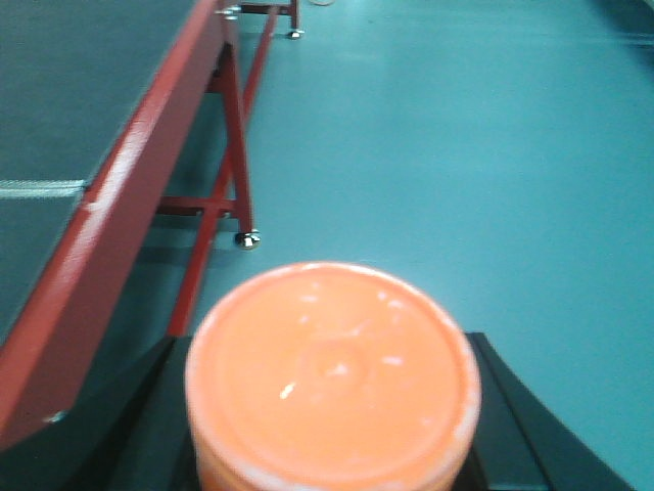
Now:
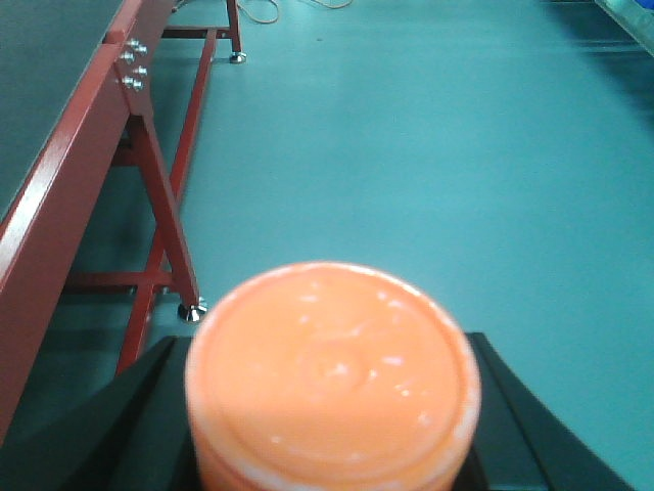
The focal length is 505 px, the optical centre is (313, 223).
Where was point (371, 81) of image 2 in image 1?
[418, 60]
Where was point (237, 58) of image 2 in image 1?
[295, 34]
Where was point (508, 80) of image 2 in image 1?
[550, 66]
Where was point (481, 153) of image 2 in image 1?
[517, 129]
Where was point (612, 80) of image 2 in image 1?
[653, 71]
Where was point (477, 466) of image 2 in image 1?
on the gripper
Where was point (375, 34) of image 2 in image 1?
[425, 18]
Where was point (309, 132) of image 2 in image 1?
[356, 102]
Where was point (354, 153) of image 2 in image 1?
[396, 123]
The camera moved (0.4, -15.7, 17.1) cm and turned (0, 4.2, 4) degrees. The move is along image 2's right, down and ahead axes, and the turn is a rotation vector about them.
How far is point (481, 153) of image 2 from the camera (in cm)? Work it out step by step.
Match in image 1: (517, 129)
Lens distortion: small
Without the rotation = (517, 129) rotated by (0, -4.2, -4) degrees = (468, 119)
Parallax in y = 119 − 153 = -34 px
Pixels from centre = 119 − 223 = -104 px
Depth = (focal length × move down − pixels from centre × move ahead) / parallax = (505 × (-15.7) − (-104) × 17.1) / (-34) = (-7928.5 − (-1778.4)) / (-34) = -6150.1 / (-34) = 180.9 cm
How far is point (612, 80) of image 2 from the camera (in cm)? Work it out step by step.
Match in image 1: (653, 71)
Lens distortion: small
Without the rotation = (653, 71) rotated by (0, -4.2, -4) degrees = (591, 57)
Parallax in y = 57 − 80 = -23 px
Pixels from centre = 57 − 223 = -166 px
Depth = (focal length × move down − pixels from centre × move ahead) / parallax = (505 × (-15.7) − (-166) × 17.1) / (-23) = (-7928.5 − (-2838.6)) / (-23) = -5089.9 / (-23) = 221.3 cm
